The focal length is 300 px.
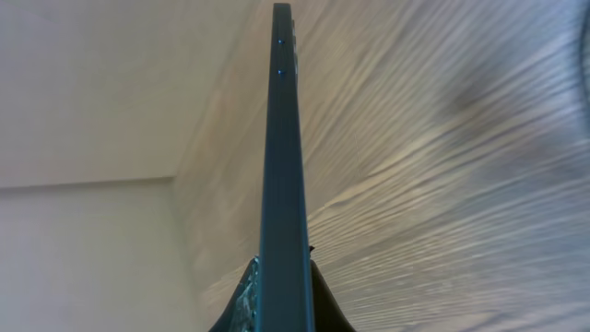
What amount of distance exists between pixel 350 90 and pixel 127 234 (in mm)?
839

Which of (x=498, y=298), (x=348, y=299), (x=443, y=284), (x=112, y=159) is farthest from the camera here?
(x=112, y=159)

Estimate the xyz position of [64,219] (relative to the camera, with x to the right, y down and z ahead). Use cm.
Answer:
(-64.2, 15.6, 83.3)

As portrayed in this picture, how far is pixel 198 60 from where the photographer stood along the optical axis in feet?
1.962

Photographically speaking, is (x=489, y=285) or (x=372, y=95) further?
(x=372, y=95)

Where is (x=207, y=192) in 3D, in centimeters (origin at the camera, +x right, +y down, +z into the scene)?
(-21.4, 7.0, 75.9)

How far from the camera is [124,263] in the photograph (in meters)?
0.859

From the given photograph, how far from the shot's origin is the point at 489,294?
0.253 meters

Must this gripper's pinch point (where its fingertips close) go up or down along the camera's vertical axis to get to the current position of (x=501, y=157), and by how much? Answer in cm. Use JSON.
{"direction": "up", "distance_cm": 4.1}

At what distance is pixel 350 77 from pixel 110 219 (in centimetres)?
86.1

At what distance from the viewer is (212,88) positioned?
0.677 meters

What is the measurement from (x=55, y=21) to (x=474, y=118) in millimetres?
573

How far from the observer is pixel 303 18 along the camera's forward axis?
41.8cm

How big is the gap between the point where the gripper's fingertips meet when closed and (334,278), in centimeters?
33.8

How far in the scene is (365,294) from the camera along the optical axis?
36.4 centimetres

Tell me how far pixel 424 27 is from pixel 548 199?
179 millimetres

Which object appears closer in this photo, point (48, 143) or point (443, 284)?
point (443, 284)

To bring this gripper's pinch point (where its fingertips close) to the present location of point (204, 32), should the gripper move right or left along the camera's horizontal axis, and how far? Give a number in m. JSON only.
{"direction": "left", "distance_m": 0.161}

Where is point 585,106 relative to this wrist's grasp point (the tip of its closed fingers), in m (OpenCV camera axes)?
(0.196, -0.073, 0.103)

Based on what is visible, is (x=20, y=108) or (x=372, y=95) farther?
(x=20, y=108)

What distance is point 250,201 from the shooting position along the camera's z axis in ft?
1.916

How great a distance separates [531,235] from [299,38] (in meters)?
0.355

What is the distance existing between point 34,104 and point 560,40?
761 millimetres

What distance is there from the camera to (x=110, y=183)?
3.093ft

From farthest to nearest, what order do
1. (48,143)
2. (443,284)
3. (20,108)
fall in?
(48,143), (20,108), (443,284)

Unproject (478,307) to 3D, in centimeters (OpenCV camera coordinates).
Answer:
(16.4, 12.6, 26.0)

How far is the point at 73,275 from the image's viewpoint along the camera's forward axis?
2.578 ft
